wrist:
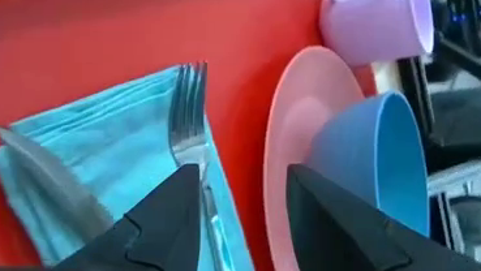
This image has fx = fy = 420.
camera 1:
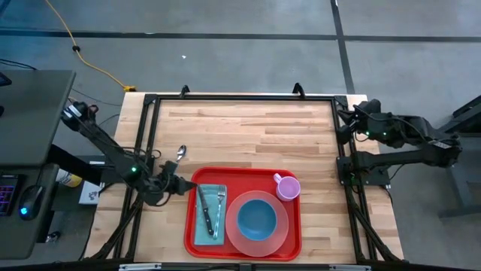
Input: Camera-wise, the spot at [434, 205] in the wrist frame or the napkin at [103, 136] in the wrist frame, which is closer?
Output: The napkin at [103, 136] in the wrist frame.
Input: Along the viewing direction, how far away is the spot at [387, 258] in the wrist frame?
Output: Roughly 6.6cm.
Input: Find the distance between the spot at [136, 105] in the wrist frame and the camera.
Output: Roughly 21.6cm.
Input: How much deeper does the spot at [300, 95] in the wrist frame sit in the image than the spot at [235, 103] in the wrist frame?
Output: Roughly 6.9cm.
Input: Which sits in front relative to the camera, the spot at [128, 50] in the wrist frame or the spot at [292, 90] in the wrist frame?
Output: The spot at [128, 50] in the wrist frame.
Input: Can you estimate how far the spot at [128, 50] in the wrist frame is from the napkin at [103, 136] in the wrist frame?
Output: Roughly 5.2cm.
